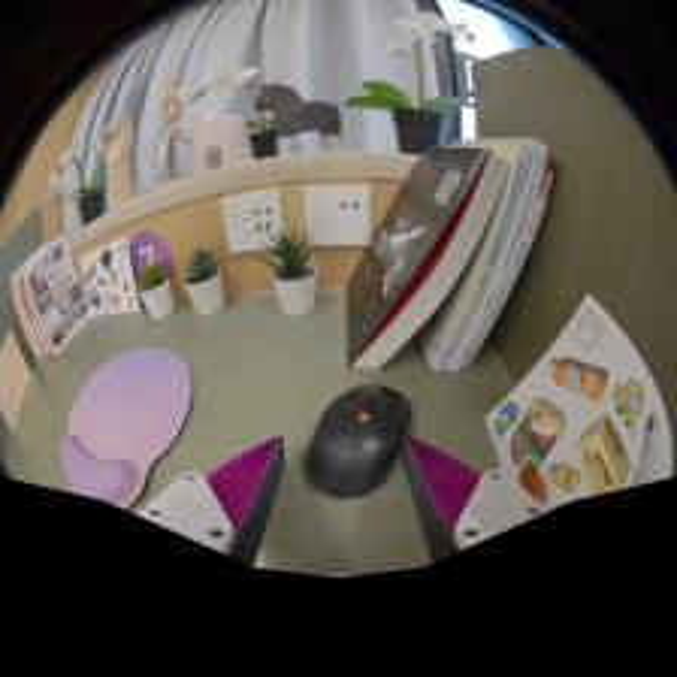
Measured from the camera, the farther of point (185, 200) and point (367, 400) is point (185, 200).
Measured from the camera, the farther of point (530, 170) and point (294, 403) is point (294, 403).
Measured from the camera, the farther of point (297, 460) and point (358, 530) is point (297, 460).
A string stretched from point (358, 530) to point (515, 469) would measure thirteen centimetres.
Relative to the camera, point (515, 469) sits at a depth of sixteen centimetres.
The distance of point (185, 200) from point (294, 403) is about thirty-four centimetres.
